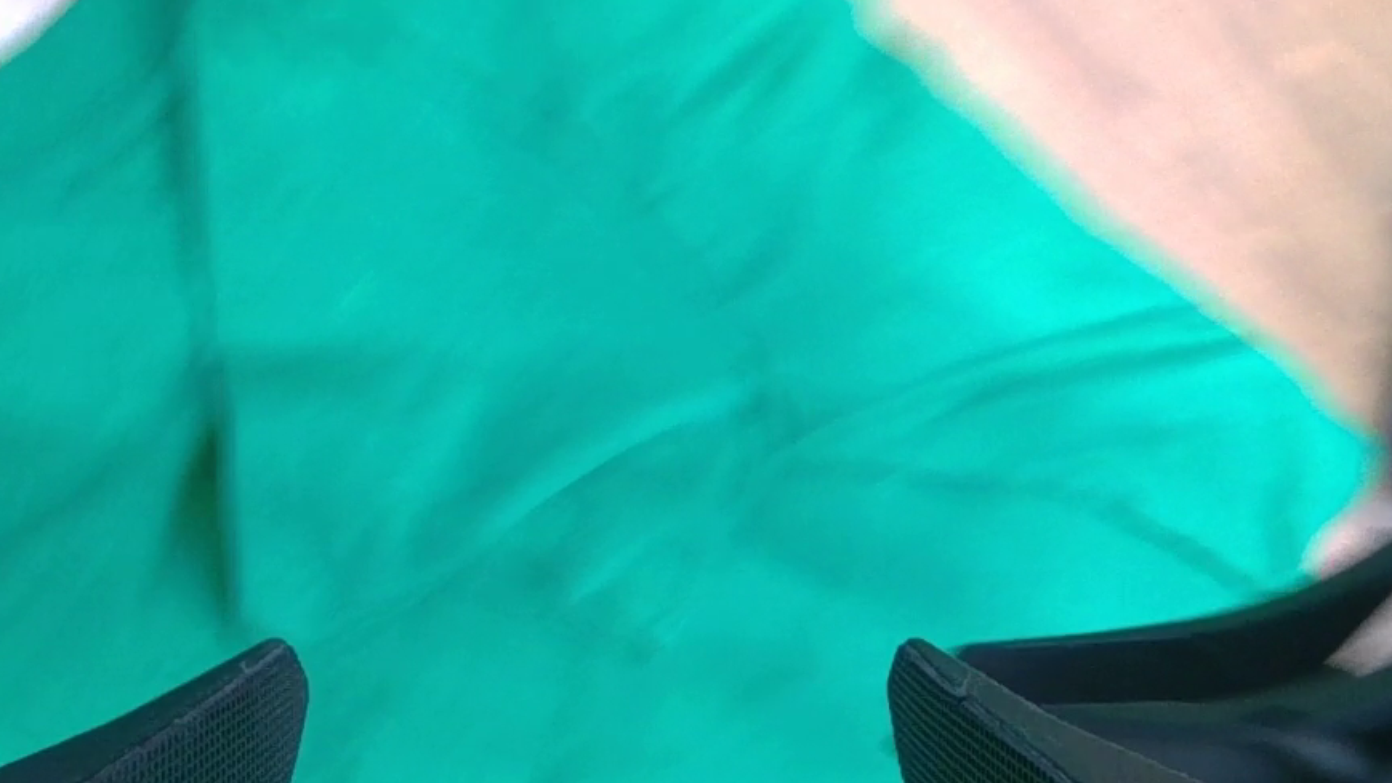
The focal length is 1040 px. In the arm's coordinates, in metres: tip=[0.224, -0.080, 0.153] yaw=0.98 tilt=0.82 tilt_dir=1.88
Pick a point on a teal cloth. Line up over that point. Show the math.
Teal cloth: pixel (462, 319)
Going straight down, the gripper lands at: (309, 491)
Offset right in the image: about 0.044 m
Offset up in the image: about 0.040 m
Image right, in the arm's axes = (cos(yaw), sin(yaw)) = (cos(0.98), sin(0.98)) = (0.557, 0.830)
Image up, in the arm's axes = (-sin(yaw), cos(yaw)) = (-0.830, 0.557)
Move = offset right * image right + offset up * image up = 0.044 * (0.557, 0.830) + 0.040 * (-0.830, 0.557) = (-0.009, 0.059) m
New position = tip + move = (0.224, -0.080) + (-0.009, 0.059) = (0.215, -0.021) m
Distance to move = sqrt((-0.009)^2 + 0.059^2) = 0.060 m
Already lined up (within 0.02 m)? 0.060 >= 0.02, so no
